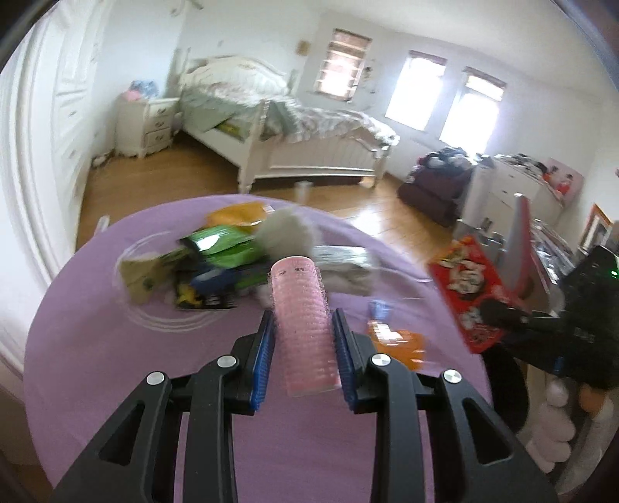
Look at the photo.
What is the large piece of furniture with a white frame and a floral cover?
A bed.
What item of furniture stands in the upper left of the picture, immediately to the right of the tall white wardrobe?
A white nightstand with drawers.
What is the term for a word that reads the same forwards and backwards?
A palindrome.
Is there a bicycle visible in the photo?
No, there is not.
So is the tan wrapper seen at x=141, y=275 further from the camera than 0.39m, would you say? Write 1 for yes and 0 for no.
0
